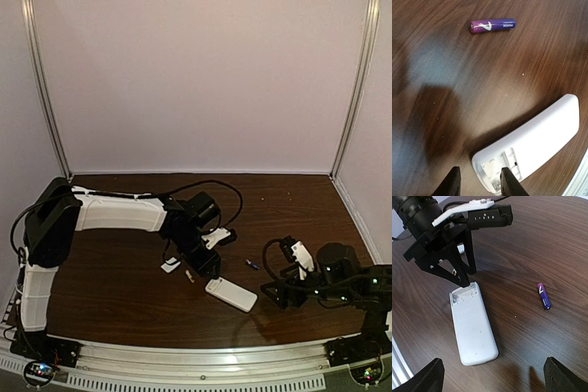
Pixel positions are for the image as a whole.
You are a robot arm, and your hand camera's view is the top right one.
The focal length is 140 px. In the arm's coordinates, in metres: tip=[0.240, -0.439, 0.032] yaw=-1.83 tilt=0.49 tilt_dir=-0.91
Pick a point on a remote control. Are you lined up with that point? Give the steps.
Remote control: pixel (536, 139)
Spot straight below the gripper: (475, 165)
Error right in the picture ~ 0.055 m
Error up in the picture ~ 0.018 m
Picture right, in the arm's axes = (cos(yaw), sin(yaw)) = (cos(-1.83), sin(-1.83)) = (-0.256, -0.967)
Picture up, in the arm's axes = (-sin(yaw), cos(yaw)) = (0.967, -0.256)
Move = error right * picture right + error up * picture up = 0.055 * (-0.256, -0.967) + 0.018 * (0.967, -0.256) = (0.003, -0.058) m
Goal = tip + move = (0.240, -0.439) + (0.003, -0.058) = (0.243, -0.497) m
Distance to move = sqrt(0.003**2 + (-0.058)**2) = 0.058 m
Lined up (within 0.02 m)? 0.058 >= 0.02, so no
